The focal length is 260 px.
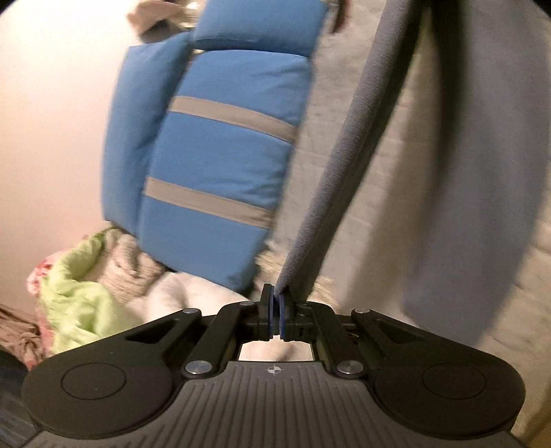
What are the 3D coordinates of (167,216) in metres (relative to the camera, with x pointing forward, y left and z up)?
(0.563, 0.245, 0.039)

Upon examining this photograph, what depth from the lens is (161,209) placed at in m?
0.56

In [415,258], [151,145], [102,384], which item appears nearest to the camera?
[102,384]

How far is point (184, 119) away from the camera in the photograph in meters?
0.53

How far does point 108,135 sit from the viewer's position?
64.6 cm

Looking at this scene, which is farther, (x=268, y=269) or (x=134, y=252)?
(x=134, y=252)

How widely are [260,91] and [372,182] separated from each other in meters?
0.35

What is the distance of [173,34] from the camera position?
1.914ft

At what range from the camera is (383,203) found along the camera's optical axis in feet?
0.89

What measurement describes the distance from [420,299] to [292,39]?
0.59m

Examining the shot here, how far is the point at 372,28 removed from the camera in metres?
0.30

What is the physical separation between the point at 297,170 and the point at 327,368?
49.6 cm

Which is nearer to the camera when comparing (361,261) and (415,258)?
(415,258)

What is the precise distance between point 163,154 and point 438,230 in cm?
56.7

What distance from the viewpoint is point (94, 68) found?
0.62m

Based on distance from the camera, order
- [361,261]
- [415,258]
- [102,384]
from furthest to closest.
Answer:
[361,261]
[415,258]
[102,384]

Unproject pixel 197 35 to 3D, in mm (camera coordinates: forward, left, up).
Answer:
(494, 195, 504)

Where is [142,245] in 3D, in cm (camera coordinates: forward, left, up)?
(61.2, 34.3, -3.3)

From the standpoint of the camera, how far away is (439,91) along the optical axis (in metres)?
0.18

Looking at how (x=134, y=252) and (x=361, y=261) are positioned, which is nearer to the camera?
(x=361, y=261)

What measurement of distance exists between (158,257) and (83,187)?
0.53 meters

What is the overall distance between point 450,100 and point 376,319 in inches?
8.45

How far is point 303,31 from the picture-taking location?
0.47 metres
